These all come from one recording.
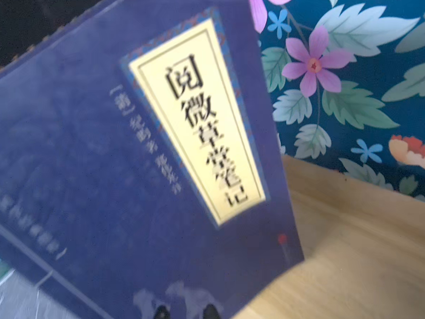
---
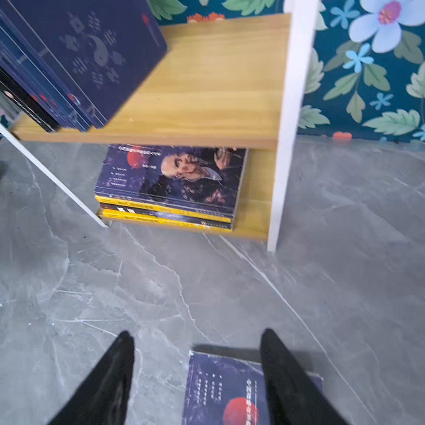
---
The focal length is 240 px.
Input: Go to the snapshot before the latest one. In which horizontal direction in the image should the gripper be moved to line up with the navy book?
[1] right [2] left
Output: [2] left
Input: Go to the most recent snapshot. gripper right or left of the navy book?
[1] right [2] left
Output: [1] right
